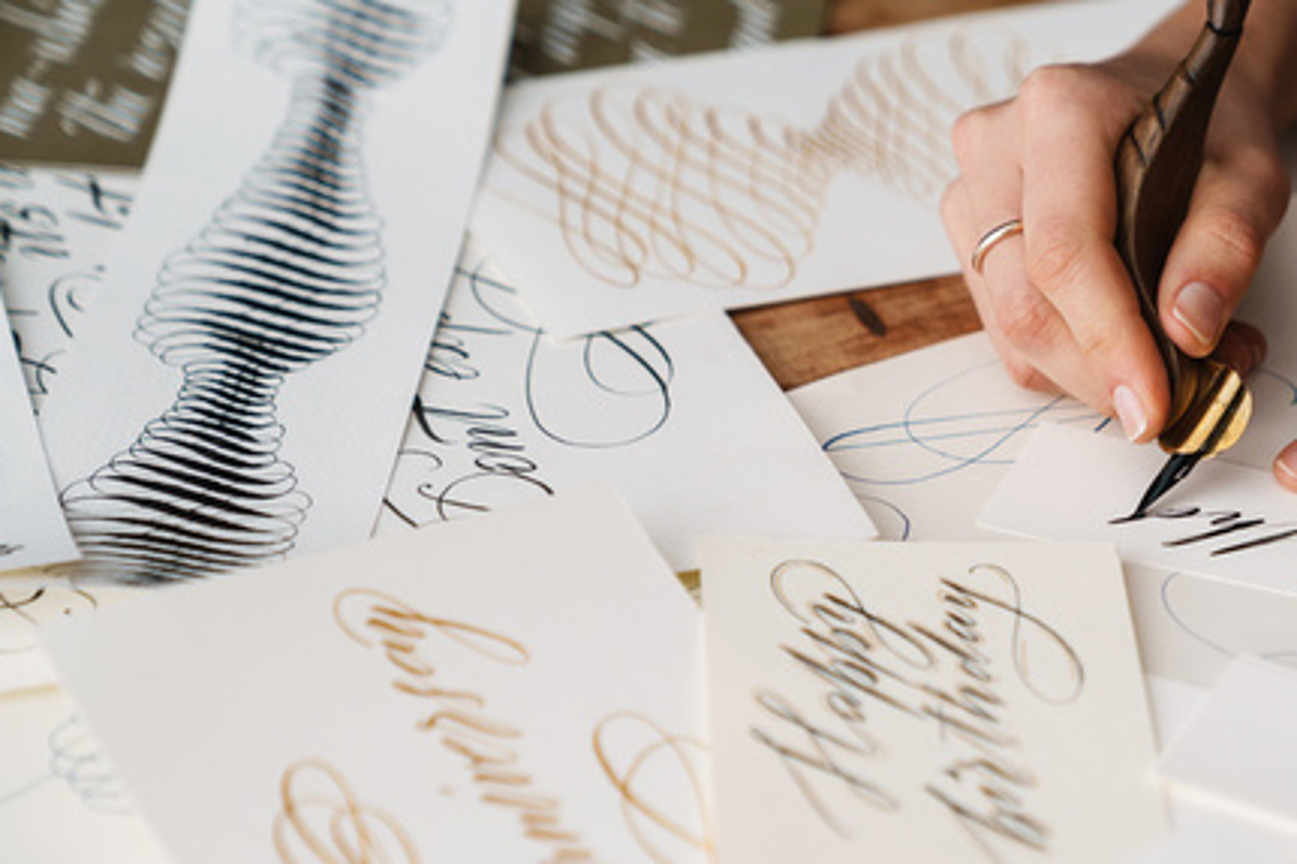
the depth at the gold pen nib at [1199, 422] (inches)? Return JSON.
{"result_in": 20.9}
